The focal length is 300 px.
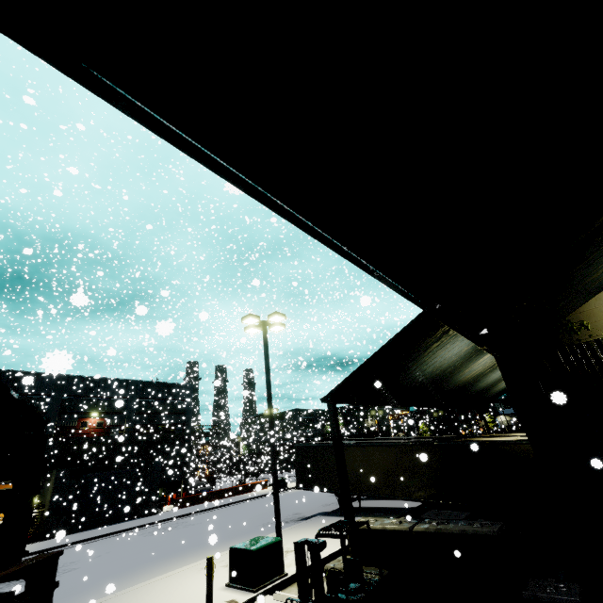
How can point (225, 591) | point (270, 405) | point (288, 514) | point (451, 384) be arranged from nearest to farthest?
point (225, 591)
point (270, 405)
point (451, 384)
point (288, 514)

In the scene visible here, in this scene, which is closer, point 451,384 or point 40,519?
point 451,384

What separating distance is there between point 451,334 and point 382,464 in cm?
1000

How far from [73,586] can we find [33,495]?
55.4ft

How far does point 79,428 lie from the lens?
1337 inches

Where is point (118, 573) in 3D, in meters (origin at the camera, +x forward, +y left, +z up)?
(14.01, 8.51, -12.63)

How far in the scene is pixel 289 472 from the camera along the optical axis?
227ft

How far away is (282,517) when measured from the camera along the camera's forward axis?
21.5m

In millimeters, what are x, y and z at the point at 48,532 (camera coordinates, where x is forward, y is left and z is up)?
(23609, 19810, -18113)

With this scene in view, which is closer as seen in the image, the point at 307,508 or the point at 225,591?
the point at 225,591

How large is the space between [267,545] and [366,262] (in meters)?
11.6

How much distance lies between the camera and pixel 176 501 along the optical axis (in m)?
31.2

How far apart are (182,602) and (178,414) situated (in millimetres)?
36915

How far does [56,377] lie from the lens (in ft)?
112

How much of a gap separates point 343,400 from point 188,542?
584 inches

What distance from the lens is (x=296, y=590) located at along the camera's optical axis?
386 inches

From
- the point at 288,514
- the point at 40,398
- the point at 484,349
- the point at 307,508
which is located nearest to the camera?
the point at 484,349

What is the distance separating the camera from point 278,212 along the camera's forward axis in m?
2.17

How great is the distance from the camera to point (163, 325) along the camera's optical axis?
8.52 ft

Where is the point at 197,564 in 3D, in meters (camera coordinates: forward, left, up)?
(12.76, 4.41, -11.14)

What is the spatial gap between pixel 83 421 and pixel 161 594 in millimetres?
31751

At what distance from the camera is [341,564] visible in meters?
8.61

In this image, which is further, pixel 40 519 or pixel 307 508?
pixel 40 519
